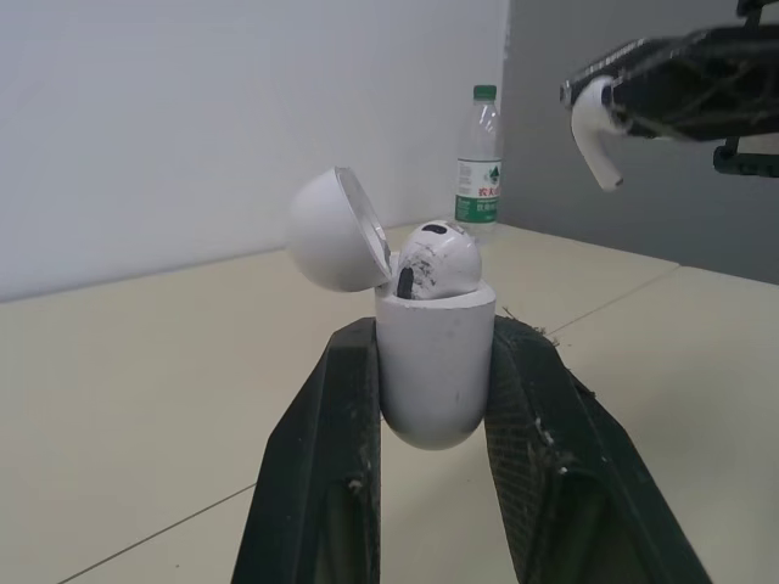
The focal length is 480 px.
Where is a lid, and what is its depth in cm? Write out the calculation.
Position in the image: (338, 248)
Edges: (308, 184), (361, 290)
Span in the image = sqrt((361 - 308)**2 + (290 - 184)**2) = 119 px
Physical span ~ 1.9 cm
Depth = focal length * physical span / span in the image = 480 * 1.9 / 119 = 7.7 cm
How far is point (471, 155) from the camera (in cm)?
69.5
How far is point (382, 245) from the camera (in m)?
0.08
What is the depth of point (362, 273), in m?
0.08
